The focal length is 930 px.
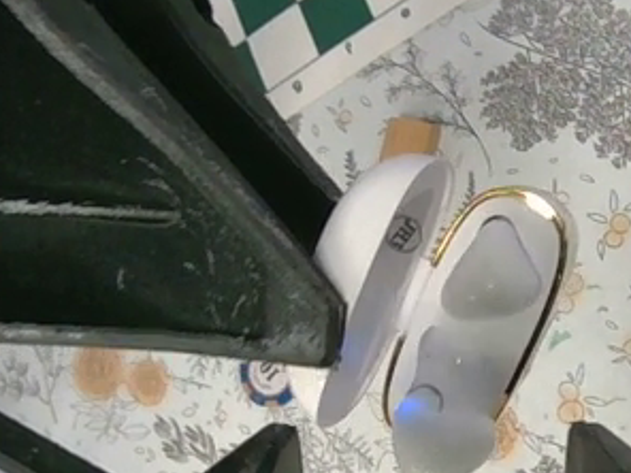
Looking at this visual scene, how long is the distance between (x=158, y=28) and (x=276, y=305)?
0.070m

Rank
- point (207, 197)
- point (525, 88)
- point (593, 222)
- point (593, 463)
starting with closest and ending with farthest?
point (593, 463) < point (207, 197) < point (593, 222) < point (525, 88)

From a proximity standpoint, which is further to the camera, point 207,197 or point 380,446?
point 380,446

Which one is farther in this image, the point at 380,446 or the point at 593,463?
the point at 380,446

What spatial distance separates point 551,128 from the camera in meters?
0.446

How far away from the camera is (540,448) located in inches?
16.69

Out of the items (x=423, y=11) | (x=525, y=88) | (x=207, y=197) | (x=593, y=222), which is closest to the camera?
(x=207, y=197)

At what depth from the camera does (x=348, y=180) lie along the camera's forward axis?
0.502 meters

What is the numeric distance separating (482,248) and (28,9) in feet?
0.276

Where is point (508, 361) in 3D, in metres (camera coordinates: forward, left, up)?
(0.164, -0.035, -0.023)

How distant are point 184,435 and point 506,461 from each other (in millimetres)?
195

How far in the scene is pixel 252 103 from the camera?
19.0 cm

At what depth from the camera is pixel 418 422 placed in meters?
0.165

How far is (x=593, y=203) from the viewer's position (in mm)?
429

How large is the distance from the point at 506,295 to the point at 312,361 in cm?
3.6

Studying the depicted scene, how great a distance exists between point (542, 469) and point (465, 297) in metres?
0.289

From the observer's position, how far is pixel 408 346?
17.0cm

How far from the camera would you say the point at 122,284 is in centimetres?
16.9

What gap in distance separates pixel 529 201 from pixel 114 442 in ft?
1.467

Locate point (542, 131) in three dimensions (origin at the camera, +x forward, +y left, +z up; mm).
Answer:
(448, -112, 51)

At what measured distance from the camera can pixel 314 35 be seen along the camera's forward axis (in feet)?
1.725

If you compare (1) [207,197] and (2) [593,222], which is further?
(2) [593,222]

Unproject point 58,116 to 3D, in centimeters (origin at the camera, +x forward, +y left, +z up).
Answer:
(17.0, 4.4, 2.0)
